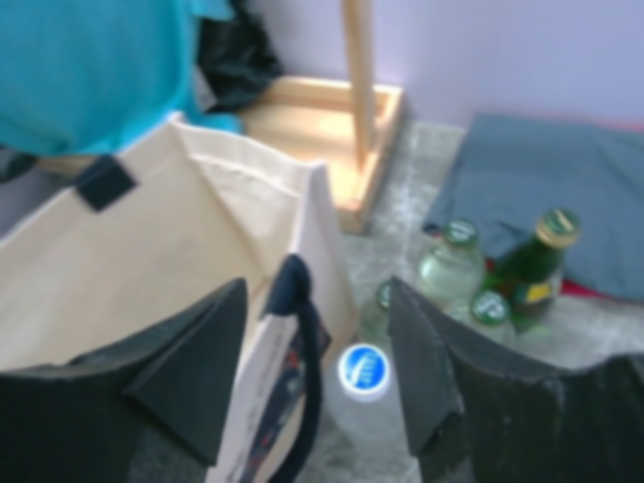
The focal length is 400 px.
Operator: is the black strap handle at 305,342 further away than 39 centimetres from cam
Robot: No
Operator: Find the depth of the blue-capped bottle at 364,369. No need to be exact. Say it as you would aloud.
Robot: Twenty-three centimetres
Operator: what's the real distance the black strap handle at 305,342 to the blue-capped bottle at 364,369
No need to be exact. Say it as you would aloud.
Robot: Four centimetres
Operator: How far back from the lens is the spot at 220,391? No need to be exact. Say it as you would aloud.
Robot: Twelve centimetres
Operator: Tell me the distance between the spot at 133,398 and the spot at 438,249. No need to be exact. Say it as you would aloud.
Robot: Thirty centimetres
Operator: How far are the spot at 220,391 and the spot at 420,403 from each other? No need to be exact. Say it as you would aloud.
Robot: Six centimetres
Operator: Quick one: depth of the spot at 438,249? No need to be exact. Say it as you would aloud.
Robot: Thirty-four centimetres
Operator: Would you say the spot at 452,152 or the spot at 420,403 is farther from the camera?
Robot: The spot at 452,152
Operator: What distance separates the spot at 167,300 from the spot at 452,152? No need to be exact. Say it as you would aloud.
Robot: Forty-three centimetres
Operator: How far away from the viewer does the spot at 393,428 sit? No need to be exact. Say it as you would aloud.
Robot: Twenty-seven centimetres
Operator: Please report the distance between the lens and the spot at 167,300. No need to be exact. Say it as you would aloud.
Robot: Thirty-nine centimetres
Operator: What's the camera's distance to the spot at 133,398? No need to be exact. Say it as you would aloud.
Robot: Seven centimetres
